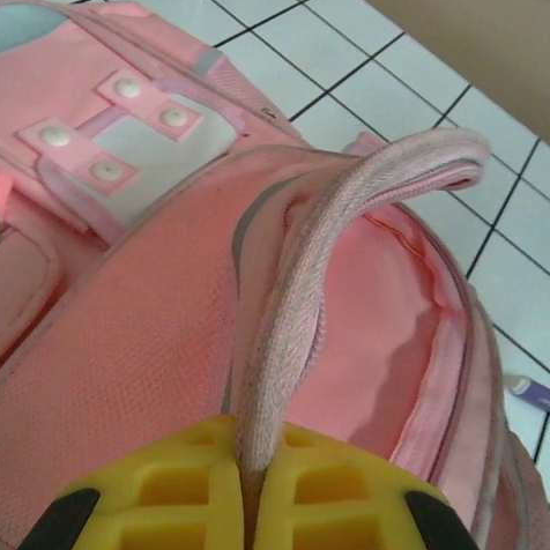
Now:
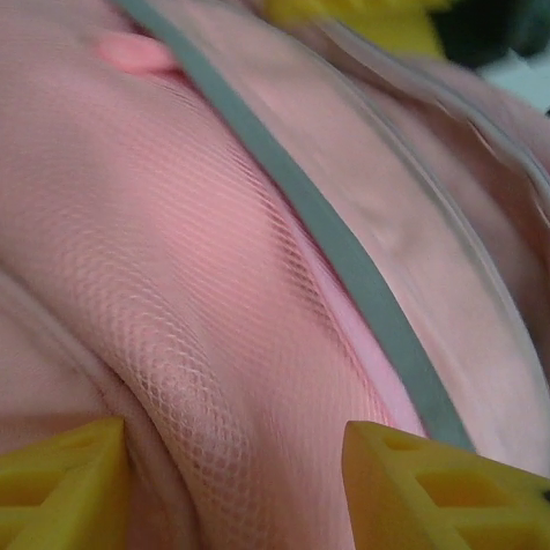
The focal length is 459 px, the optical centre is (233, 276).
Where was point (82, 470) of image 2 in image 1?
on the gripper
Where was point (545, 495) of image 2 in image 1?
on the gripper
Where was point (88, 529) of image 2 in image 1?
on the gripper
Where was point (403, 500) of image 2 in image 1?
on the gripper
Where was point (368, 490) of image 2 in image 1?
on the gripper
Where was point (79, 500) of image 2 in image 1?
on the gripper
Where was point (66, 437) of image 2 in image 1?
on the gripper
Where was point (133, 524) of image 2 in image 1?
on the gripper
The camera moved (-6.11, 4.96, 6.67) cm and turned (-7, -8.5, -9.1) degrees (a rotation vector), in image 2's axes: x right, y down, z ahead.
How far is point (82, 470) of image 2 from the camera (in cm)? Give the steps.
Match in image 1: it moves with the camera, so can't triangulate
Estimated depth ~ 7.0 cm
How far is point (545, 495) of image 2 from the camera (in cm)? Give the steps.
Match in image 1: it moves with the camera, so can't triangulate
Estimated depth ~ 6.3 cm
